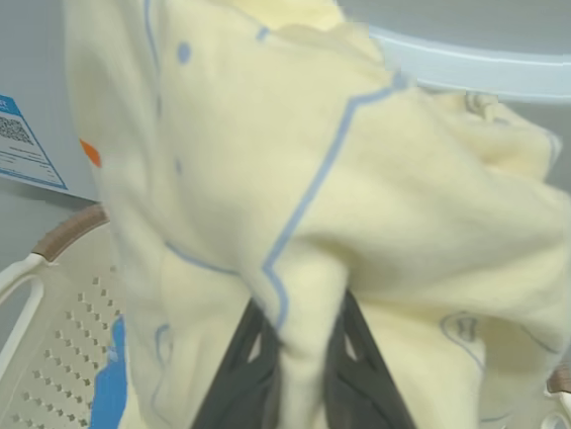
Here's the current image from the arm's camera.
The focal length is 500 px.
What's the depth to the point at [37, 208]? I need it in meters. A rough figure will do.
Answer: 0.44 m
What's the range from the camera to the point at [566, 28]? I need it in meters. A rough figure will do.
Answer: 0.22 m
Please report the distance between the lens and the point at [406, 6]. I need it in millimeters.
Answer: 233 mm
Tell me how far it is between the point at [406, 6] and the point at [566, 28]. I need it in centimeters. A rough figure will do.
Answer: 7 cm
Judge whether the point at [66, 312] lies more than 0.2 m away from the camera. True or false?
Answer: True
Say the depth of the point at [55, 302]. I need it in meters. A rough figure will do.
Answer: 0.29 m
